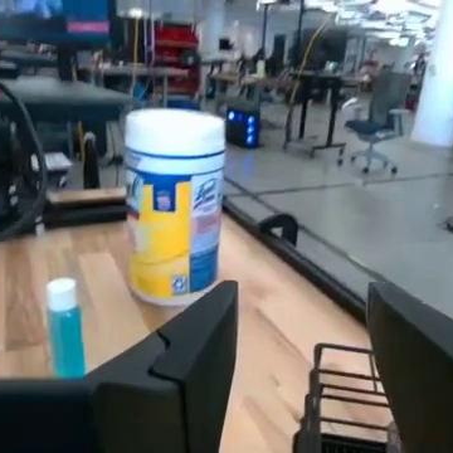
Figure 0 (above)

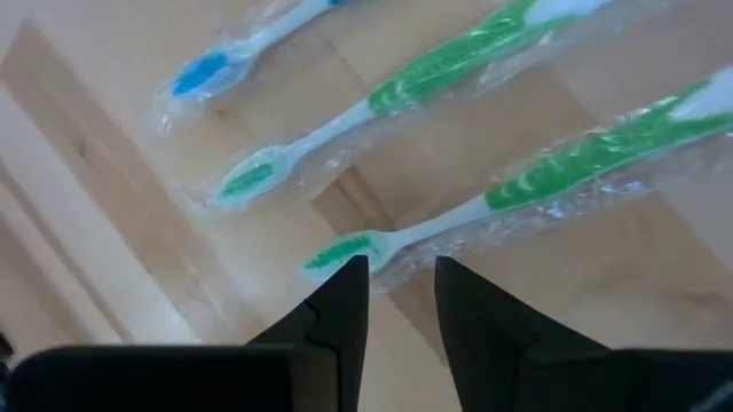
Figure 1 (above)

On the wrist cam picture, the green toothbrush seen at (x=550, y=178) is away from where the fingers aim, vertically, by 25 millimeters up.
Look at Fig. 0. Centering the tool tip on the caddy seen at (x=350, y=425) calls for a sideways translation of 62 millimeters to the right.
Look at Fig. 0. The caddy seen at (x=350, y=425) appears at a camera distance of 346 millimeters.
